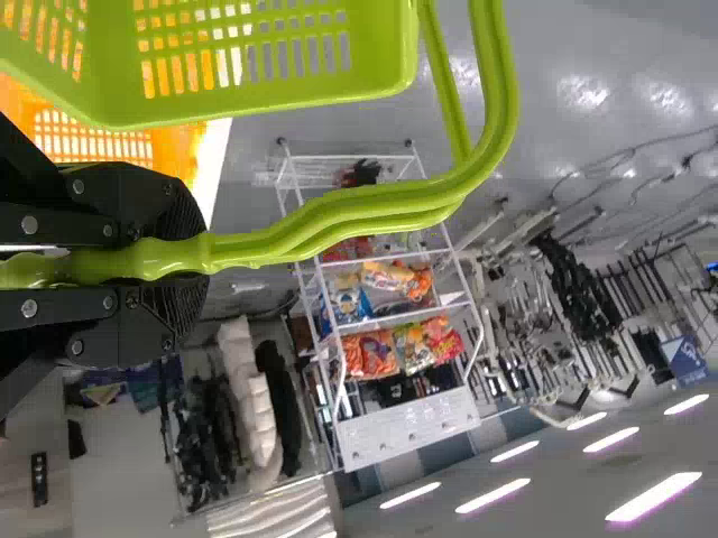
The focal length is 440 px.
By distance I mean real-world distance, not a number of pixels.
[INFO] the spot at pixel (47, 474) / the spot at pixel (210, 322) distance: 162 centimeters.
[INFO] the spot at pixel (693, 46) / the spot at pixel (442, 424) distance: 236 centimeters.
[INFO] the spot at pixel (477, 249) / the spot at pixel (246, 407) distance: 247 centimeters.
